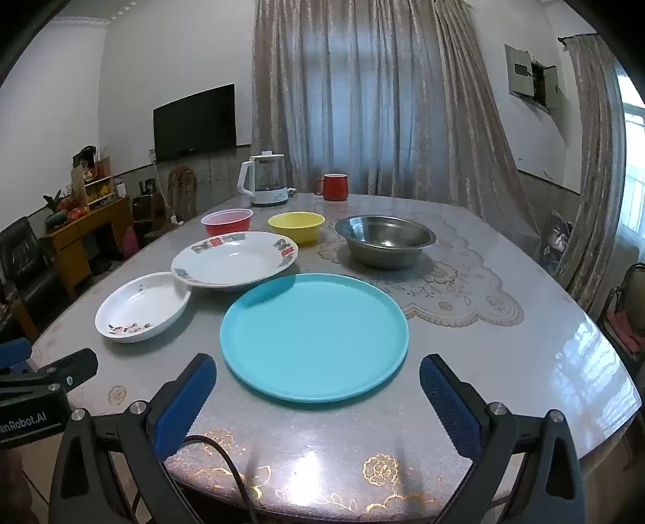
teal plate in view: YES.
which farther the spot at <327, 381> vs the spot at <242, 121>: The spot at <242, 121>.
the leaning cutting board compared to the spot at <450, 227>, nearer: Leaning cutting board not found.
Distance (the spot at <458, 439>, the spot at <130, 201>): 3316 mm.
